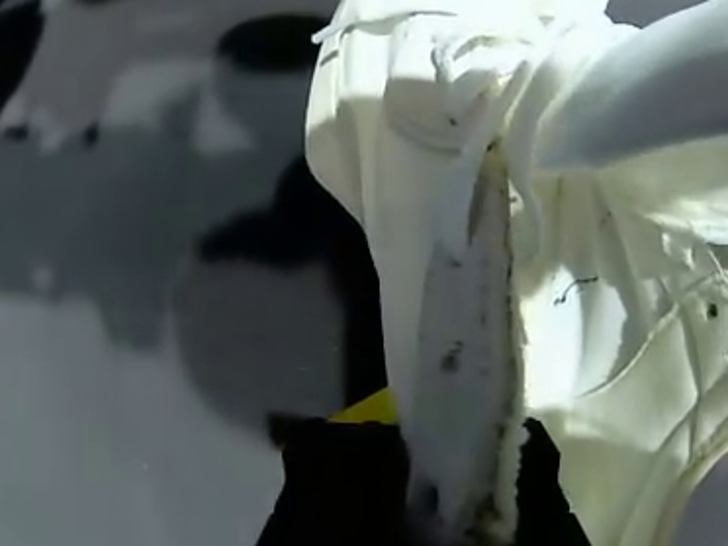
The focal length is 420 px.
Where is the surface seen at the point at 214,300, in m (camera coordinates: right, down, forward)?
(-0.068, 0.013, 0.179)

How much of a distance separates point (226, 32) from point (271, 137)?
0.067 meters

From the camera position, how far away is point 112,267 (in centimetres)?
18.1

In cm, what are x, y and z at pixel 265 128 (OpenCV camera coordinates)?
(-4.7, -6.4, 17.7)

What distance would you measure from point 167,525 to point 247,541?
0.049m

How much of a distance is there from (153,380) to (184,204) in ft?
0.281

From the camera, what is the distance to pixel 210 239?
17.8 cm

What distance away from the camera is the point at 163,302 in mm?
180

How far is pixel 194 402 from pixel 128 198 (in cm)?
10.2

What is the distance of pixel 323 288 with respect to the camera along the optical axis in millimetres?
176

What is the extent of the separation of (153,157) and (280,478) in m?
0.162

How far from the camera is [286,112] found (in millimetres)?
176

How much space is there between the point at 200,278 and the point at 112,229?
0.191 feet

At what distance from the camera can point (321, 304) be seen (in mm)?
176

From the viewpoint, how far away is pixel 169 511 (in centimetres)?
18.1

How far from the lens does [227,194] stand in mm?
178

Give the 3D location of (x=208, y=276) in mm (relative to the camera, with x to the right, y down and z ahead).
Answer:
(-71, 3, 179)

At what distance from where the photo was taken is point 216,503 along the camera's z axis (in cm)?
17.9
